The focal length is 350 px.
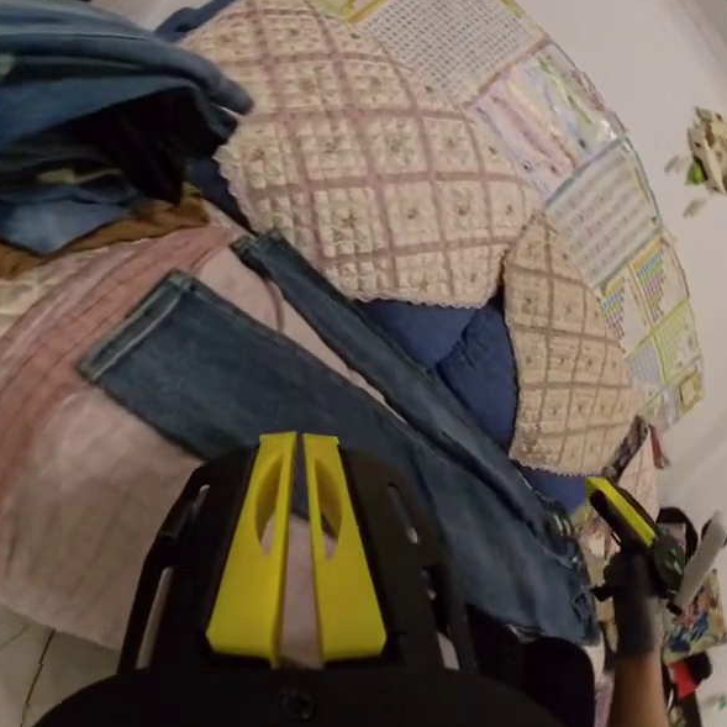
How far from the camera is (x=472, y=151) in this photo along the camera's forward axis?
1.542 meters

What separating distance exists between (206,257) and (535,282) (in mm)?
1705

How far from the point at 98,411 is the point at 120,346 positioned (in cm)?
12.2

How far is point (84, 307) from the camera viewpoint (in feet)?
1.478

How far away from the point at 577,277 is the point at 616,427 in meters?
1.261

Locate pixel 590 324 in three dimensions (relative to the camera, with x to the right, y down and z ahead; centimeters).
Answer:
(144.9, -31.0, 201.6)

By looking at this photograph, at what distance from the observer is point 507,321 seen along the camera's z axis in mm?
1846

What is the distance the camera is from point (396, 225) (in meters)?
1.456

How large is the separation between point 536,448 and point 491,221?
52.23 inches

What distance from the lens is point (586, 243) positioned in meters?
2.502

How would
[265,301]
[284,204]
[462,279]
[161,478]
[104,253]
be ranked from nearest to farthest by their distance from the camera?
[161,478], [104,253], [265,301], [284,204], [462,279]

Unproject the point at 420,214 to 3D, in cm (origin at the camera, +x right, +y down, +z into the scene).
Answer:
(26.0, -65.9, 149.2)

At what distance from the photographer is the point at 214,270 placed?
82.3 cm

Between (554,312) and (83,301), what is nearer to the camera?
(83,301)

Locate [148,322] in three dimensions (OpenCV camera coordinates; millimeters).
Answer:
(-361, -85, 526)

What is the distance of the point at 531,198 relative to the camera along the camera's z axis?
179.2 cm

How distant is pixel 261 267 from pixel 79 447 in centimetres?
83.7

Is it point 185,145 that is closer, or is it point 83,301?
point 83,301

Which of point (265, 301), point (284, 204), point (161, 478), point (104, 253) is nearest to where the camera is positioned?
point (161, 478)

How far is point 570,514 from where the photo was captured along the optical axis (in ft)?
8.086

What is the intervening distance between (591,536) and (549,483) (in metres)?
1.023

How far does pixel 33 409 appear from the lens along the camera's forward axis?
31.3 cm

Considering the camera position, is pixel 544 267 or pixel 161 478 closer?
pixel 161 478
